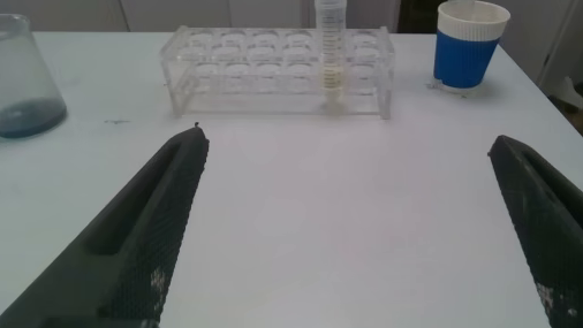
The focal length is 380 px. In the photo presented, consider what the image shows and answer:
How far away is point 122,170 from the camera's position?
14.19 inches

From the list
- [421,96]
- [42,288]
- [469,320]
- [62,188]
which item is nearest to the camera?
[42,288]

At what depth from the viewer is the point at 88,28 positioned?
140.0 centimetres

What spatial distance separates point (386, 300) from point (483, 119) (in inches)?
10.02

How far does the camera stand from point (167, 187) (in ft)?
0.316

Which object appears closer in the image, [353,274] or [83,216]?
[353,274]

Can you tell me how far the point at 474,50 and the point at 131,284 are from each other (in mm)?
427

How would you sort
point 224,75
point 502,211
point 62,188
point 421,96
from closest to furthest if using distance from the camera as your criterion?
point 502,211 < point 62,188 < point 224,75 < point 421,96

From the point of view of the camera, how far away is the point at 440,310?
0.240 meters

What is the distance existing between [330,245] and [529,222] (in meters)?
0.196

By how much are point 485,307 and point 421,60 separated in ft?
1.215

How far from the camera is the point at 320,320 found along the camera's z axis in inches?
9.46

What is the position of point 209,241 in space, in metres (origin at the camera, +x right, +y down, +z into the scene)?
(-0.063, 0.059, 0.293)

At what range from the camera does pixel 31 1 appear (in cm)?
127.4

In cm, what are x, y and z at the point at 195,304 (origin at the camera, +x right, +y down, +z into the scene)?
(-6.4, 9.4, 25.5)

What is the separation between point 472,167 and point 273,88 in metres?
0.216

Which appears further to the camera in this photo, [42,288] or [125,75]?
[125,75]

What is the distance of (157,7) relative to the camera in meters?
1.384

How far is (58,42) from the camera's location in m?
0.608

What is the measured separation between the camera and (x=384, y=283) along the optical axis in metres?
0.256

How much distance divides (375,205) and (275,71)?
0.177 metres

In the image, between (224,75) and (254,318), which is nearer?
(254,318)

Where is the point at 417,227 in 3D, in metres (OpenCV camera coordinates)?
(0.100, 0.050, 0.290)
